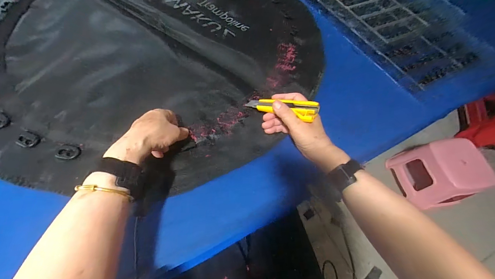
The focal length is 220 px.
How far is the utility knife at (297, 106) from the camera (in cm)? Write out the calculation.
Edge pixels: (244, 104), (318, 113)
Real size parallel to the image plane ≈ 14.4 cm
Apparent size = √((318 - 244)² + (113 - 104)²) = 75 px
Distance from the camera = focal length × real size / apparent size = 220 × 14.4 / 75 = 42.2 cm
